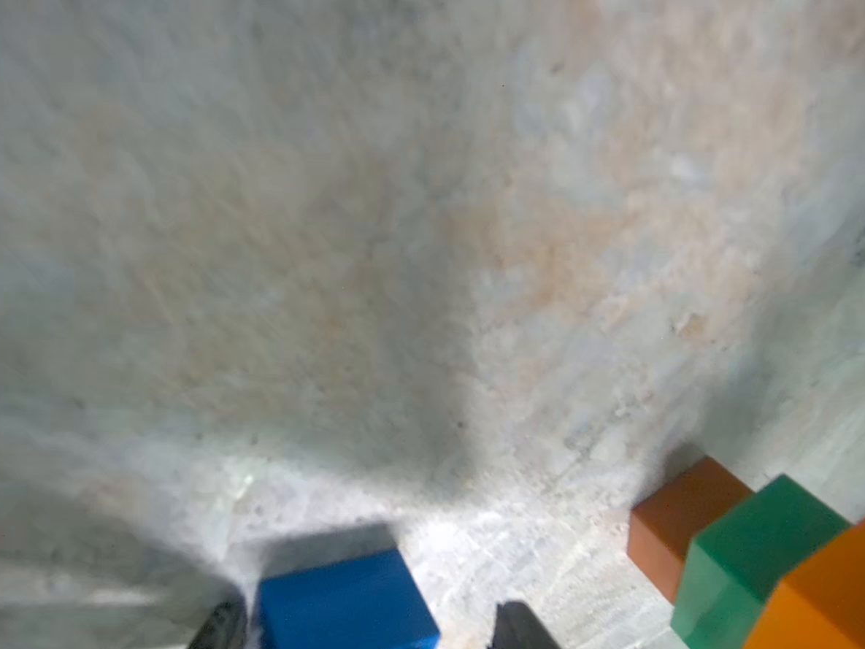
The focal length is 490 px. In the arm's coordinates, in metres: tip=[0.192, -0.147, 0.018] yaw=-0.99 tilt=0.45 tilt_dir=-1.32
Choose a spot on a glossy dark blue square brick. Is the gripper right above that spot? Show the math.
Glossy dark blue square brick: at (342, 622)
Spot straight below the gripper: (368, 620)
Error right in the picture ≈ -0.005 m
Error up in the picture ≈ 0.005 m
Picture right, in the arm's axes = (cos(yaw), sin(yaw)) = (cos(-0.99), sin(-0.99)) = (0.549, -0.836)
Picture up, in the arm's axes = (-sin(yaw), cos(yaw)) = (0.836, 0.549)
Move = error right · picture right + error up · picture up = -0.005 · (0.549, -0.836) + 0.005 · (0.836, 0.549) = (0.001, 0.007) m
Target = tip + move = (0.192, -0.147) + (0.001, 0.007) = (0.193, -0.140) m
Length of the move = √(0.001² + 0.007²) = 0.007 m
Lined up (within 0.02 m)? 0.007 < 0.02, so yes
